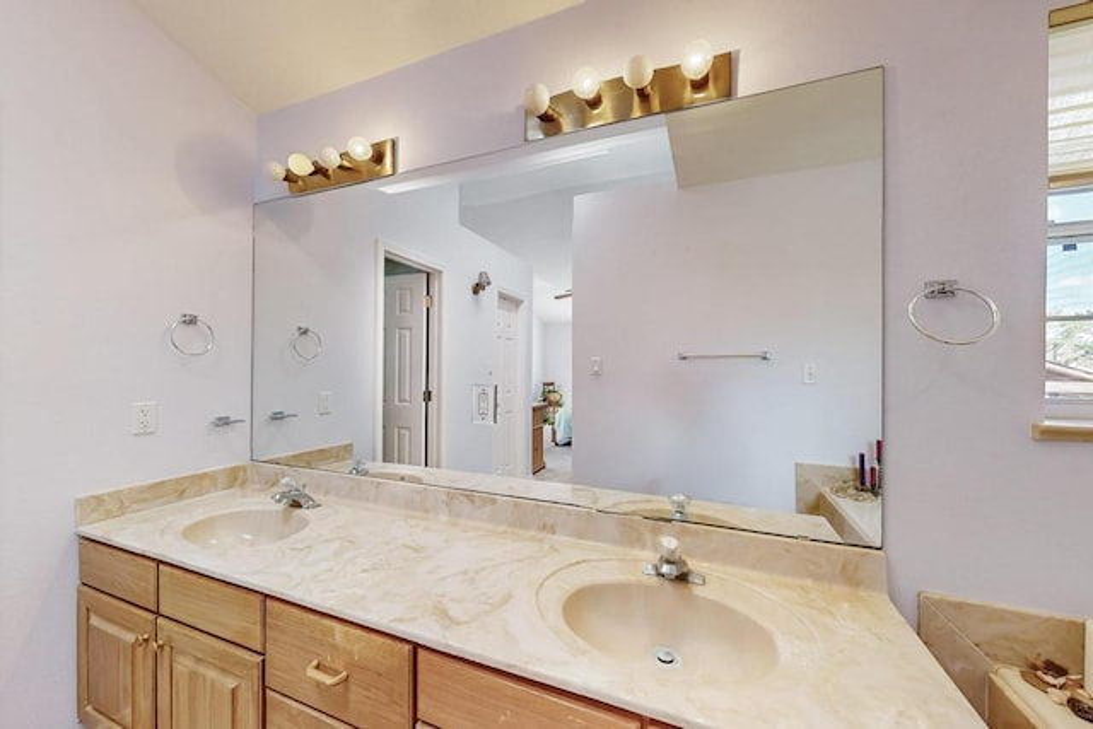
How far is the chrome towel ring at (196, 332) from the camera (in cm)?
169.0
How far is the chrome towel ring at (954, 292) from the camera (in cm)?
96.7
